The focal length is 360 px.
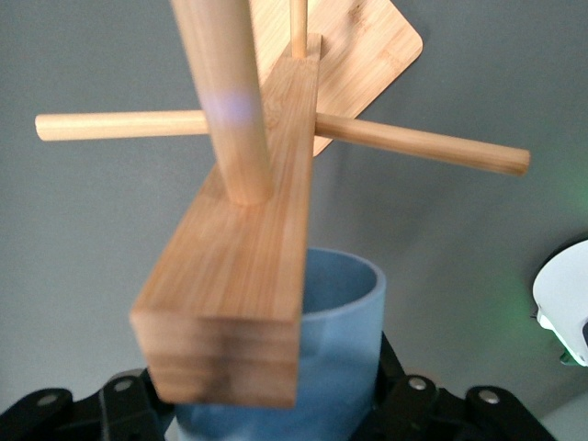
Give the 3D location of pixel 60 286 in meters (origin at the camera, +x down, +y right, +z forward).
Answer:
(0.100, -0.368, 0.549)

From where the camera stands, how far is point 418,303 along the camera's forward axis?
0.522m

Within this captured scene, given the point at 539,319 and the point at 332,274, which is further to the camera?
the point at 539,319

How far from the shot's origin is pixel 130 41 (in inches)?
13.64

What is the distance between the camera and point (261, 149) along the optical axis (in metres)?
0.068

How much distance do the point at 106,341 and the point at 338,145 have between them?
53.3 cm

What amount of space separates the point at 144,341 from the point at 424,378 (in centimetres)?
8.6

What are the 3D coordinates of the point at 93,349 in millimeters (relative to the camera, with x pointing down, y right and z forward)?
(231, -367, 637)

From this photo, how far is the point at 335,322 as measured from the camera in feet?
0.316

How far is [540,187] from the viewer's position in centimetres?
40.5

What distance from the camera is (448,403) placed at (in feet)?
0.349

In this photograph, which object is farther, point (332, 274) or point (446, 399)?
point (332, 274)

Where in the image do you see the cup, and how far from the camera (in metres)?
(331,367), 0.099 metres

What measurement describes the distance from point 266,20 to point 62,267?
0.458 metres

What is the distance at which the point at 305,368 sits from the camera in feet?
0.312

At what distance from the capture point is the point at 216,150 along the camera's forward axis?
0.219 ft

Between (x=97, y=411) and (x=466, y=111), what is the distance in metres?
0.387

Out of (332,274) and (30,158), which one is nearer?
(332,274)
